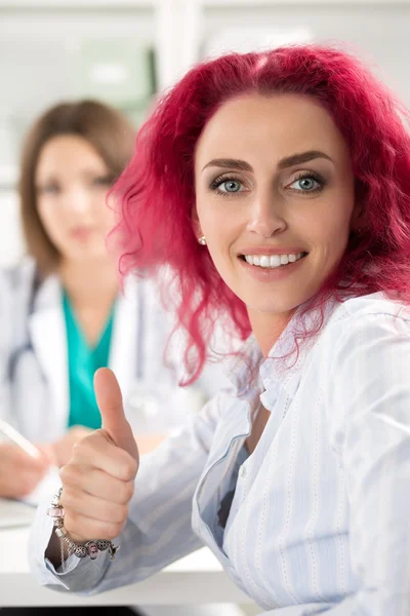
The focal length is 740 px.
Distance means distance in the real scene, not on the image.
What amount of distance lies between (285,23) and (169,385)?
1.27 m

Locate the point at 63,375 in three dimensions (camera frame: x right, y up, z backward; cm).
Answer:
(-37, -18, -195)

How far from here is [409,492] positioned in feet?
1.87

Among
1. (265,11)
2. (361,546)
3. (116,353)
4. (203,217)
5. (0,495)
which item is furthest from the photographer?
(265,11)

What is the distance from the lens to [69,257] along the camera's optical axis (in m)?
2.11

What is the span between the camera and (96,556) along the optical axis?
88cm

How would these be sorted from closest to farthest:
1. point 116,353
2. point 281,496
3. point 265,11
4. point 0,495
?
point 281,496, point 0,495, point 116,353, point 265,11

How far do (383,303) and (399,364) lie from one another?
0.29 ft

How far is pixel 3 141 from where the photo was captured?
2.60 m

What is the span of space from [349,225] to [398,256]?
7 centimetres

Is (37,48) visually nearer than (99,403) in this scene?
No

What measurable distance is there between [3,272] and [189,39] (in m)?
0.88

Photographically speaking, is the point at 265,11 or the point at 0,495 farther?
the point at 265,11

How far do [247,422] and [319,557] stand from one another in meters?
0.21

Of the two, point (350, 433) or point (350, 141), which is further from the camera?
point (350, 141)

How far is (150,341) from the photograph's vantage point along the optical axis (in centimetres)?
198

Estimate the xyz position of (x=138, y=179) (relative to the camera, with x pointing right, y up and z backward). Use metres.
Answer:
(-0.09, 0.18, -1.01)

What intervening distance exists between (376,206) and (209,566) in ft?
1.61

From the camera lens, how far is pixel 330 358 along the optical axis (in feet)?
2.23

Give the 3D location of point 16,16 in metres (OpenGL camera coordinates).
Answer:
(-0.60, 0.93, -2.39)

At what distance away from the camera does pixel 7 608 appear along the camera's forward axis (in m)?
1.11

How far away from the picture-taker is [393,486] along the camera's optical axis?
1.87 feet

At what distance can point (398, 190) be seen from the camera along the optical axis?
833mm
